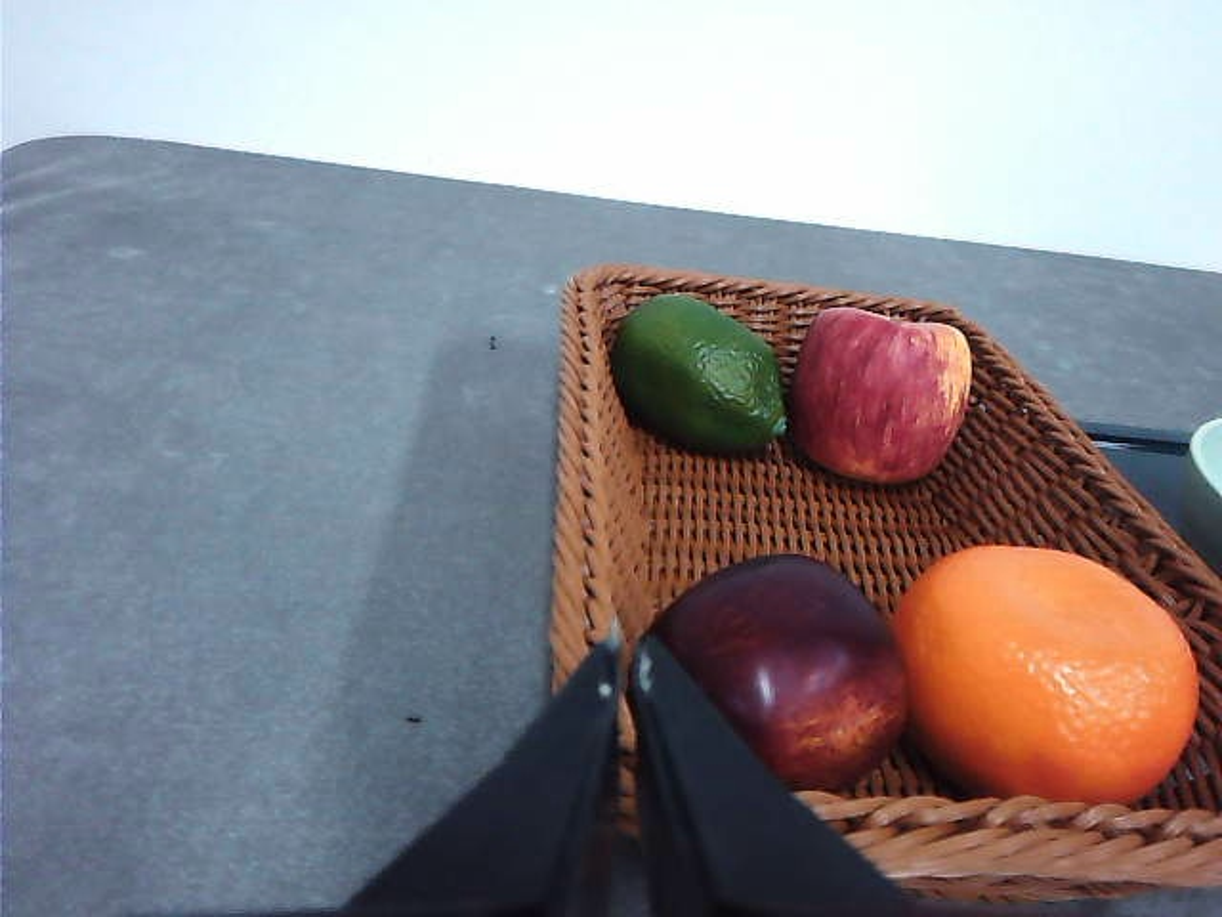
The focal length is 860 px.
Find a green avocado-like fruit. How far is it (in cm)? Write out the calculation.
Pixel: (697, 377)
Endpoints: (617, 336), (783, 419)
Apparent span = sqrt((783 - 617)^2 + (419 - 336)^2) = 186 px
Actual span ≈ 7.9 cm
Distance from the camera = focal length * actual span / apparent span = 860 * 7.9 / 186 = 36.5 cm
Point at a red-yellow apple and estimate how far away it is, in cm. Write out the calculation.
Pixel: (881, 386)
Endpoints: (794, 382), (963, 412)
Apparent span = sqrt((963 - 794)^2 + (412 - 382)^2) = 172 px
Actual span ≈ 6.7 cm
Distance from the camera = focal length * actual span / apparent span = 860 * 6.7 / 172 = 33.5 cm
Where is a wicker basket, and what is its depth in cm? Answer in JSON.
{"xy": [655, 514], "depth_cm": 33.6}
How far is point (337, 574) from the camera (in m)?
0.299
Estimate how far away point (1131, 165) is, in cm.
72.1
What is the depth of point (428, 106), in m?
0.654
